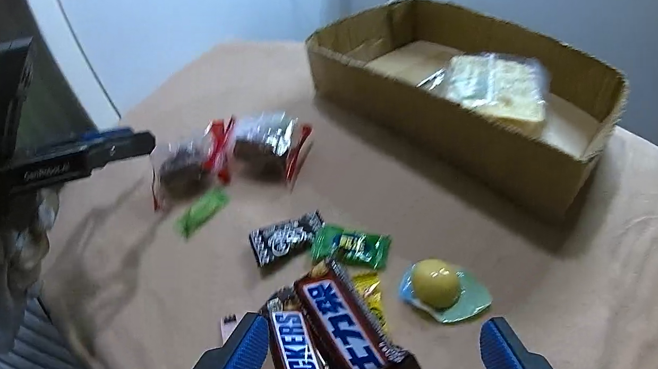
Operator: Where is the black-and-white packet at (284, 237) relative to the open cardboard box at (423, 110) in the image, left or right?
Robot: left
Operator: Seen in the photo, is the pale blue wrapper positioned left or right of the black-and-white packet at (284, 237)?
Robot: right
Operator: With the open cardboard box at (423, 110) as the fixed target, is the black-and-white packet at (284, 237) moved down or up in the image?
Robot: up
